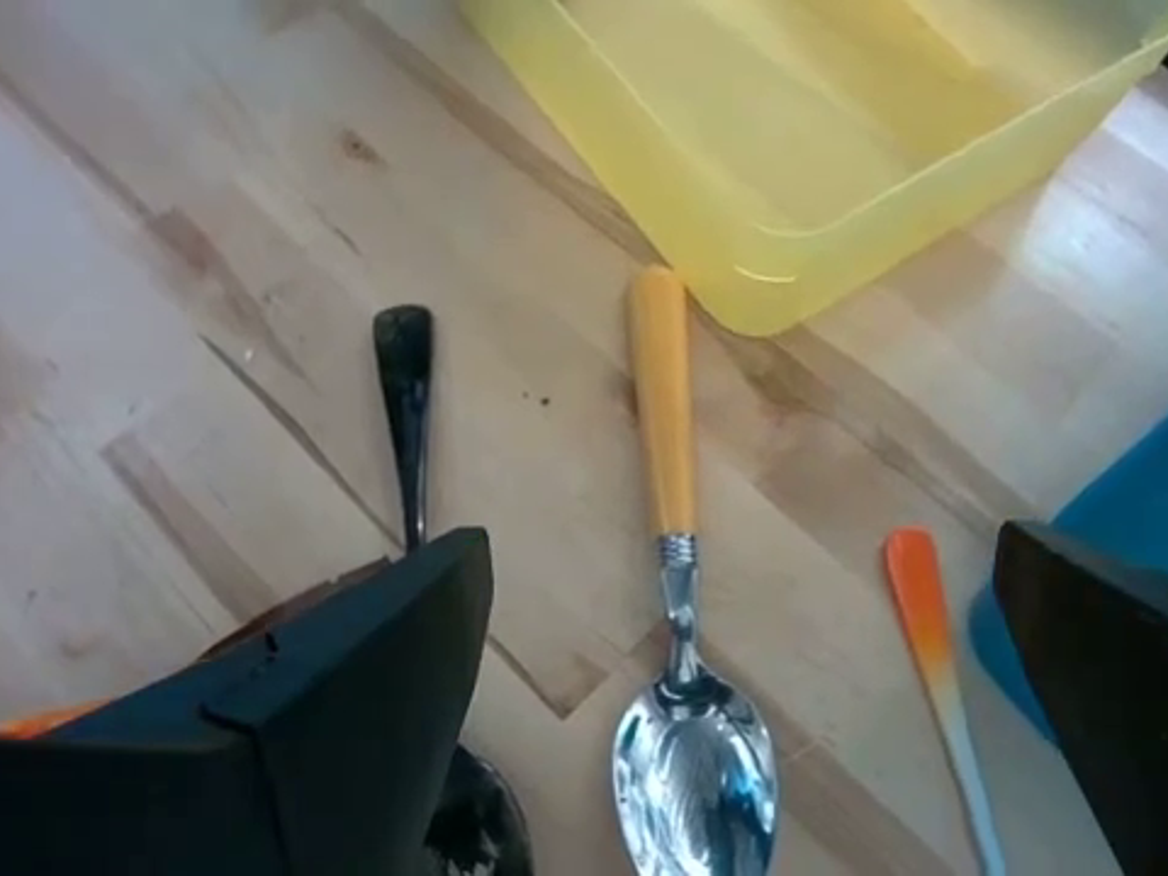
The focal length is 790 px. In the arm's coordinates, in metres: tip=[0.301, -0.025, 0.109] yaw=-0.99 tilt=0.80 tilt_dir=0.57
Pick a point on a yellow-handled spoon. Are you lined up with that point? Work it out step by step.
Yellow-handled spoon: at (677, 599)
Going straight down, the gripper lands at: (722, 684)
Gap right in the picture: about -0.012 m
Gap up in the picture: about 0.023 m
Picture right, in the arm's axes = (cos(yaw), sin(yaw)) = (cos(-0.99), sin(-0.99)) = (0.549, -0.836)
Picture up, in the arm's axes = (-sin(yaw), cos(yaw)) = (0.836, 0.549)
Move = gap right * picture right + gap up * picture up = -0.012 * (0.549, -0.836) + 0.023 * (0.836, 0.549) = (0.013, 0.023) m
New position = tip + move = (0.301, -0.025) + (0.013, 0.023) = (0.314, -0.002) m
Distance to move = sqrt(0.013^2 + 0.023^2) = 0.026 m
Lined up (within 0.02 m)? 0.026 >= 0.02, so no
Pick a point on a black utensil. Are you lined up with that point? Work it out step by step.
Black utensil: at (402, 405)
Going straight down, the gripper lands at: (722, 684)
Gap right in the picture: about -0.097 m
Gap up in the picture: about 0.082 m
Picture right, in the arm's axes = (cos(yaw), sin(yaw)) = (cos(-0.99), sin(-0.99)) = (0.549, -0.836)
Picture up, in the arm's axes = (-sin(yaw), cos(yaw)) = (0.836, 0.549)
Move = gap right * picture right + gap up * picture up = -0.097 * (0.549, -0.836) + 0.082 * (0.836, 0.549) = (0.015, 0.126) m
New position = tip + move = (0.301, -0.025) + (0.015, 0.126) = (0.316, 0.101) m
Distance to move = sqrt(0.015^2 + 0.126^2) = 0.127 m
Lined up (within 0.02 m)? 0.127 >= 0.02, so no
